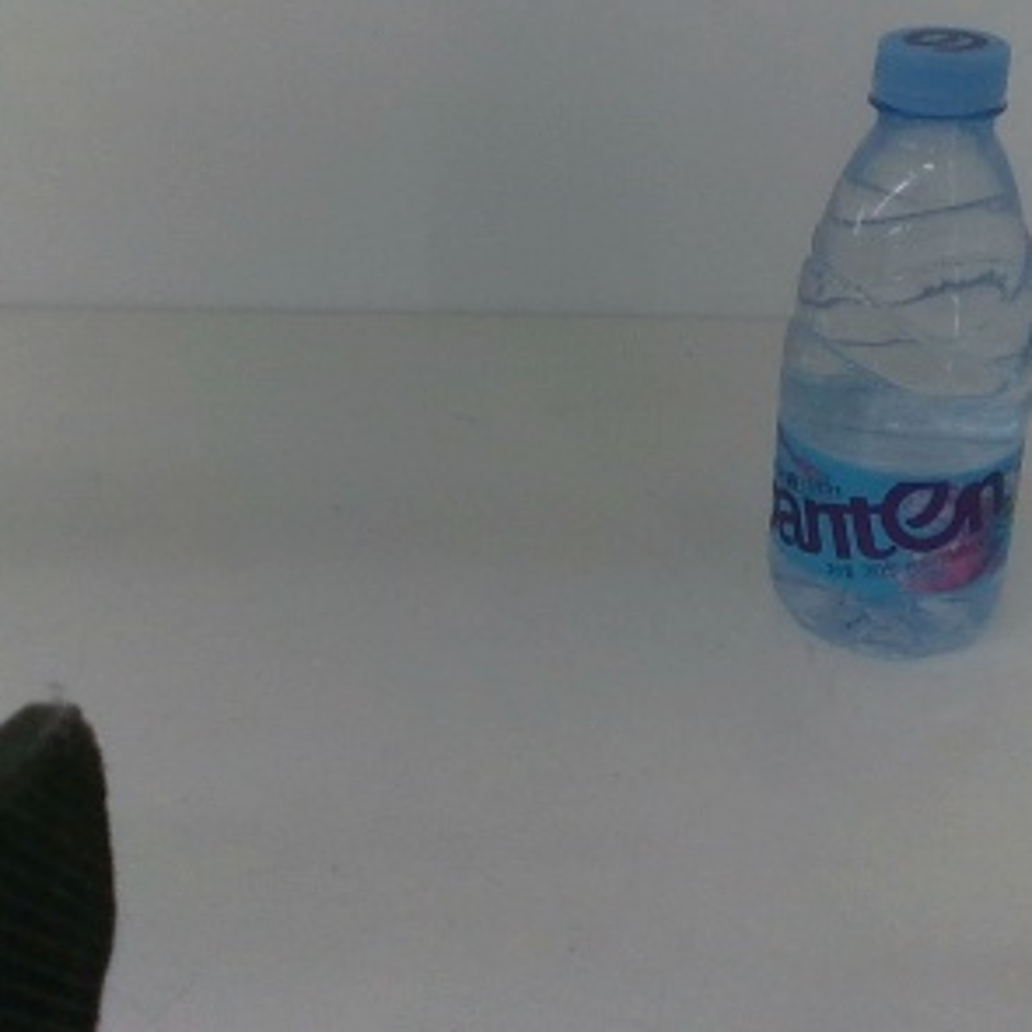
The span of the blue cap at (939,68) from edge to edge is 0.030 m.
